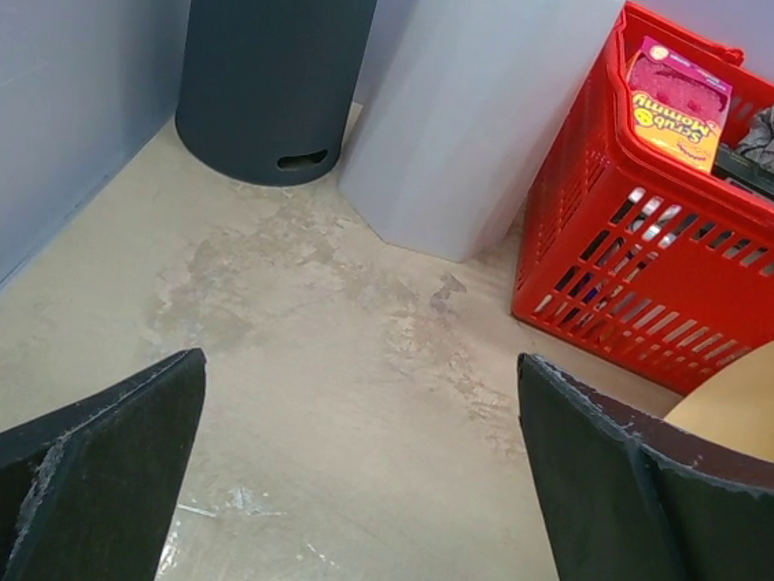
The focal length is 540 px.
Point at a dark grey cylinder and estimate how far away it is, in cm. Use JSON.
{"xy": [280, 11], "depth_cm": 44.1}
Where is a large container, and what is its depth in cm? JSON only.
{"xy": [507, 32], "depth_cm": 41.9}
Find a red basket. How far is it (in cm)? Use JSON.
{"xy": [669, 272], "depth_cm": 45.1}
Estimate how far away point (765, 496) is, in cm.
5.4
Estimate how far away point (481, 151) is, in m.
0.49
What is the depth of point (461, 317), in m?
0.55
